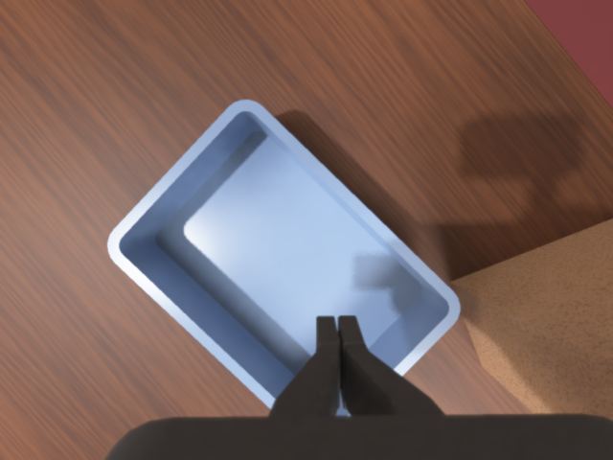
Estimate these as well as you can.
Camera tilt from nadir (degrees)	3
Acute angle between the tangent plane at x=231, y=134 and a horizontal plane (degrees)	90
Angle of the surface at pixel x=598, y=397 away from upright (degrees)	0
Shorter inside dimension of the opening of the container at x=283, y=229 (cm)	9.4
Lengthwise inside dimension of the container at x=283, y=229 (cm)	14.1
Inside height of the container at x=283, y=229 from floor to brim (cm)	4.5
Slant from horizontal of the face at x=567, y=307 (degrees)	90
